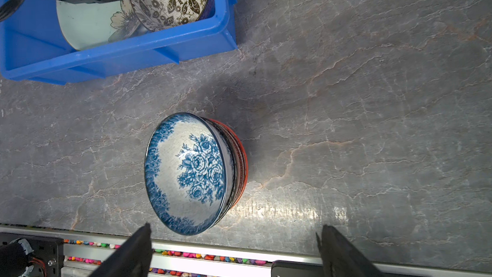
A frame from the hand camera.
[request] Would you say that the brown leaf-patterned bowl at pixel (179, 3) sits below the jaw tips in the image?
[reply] no
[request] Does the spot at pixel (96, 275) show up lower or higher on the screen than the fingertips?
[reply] lower
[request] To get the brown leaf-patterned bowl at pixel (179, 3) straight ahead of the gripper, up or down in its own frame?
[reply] up
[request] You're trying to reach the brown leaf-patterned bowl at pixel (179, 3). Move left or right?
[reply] left
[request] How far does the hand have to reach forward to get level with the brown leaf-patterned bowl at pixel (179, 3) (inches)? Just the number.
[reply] 10.2
